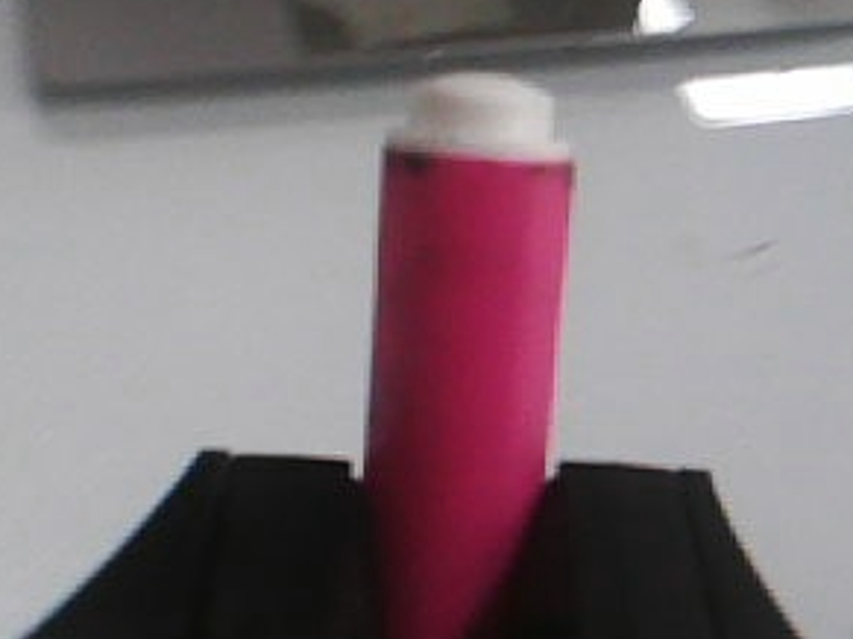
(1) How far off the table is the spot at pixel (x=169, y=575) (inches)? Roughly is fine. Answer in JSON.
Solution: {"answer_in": 9}
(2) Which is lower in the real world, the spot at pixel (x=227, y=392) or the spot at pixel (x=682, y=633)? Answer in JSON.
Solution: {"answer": "spot at pixel (x=227, y=392)"}
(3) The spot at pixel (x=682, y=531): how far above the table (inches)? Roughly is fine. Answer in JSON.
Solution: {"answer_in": 9}
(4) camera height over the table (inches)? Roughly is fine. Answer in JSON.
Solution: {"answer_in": 12}
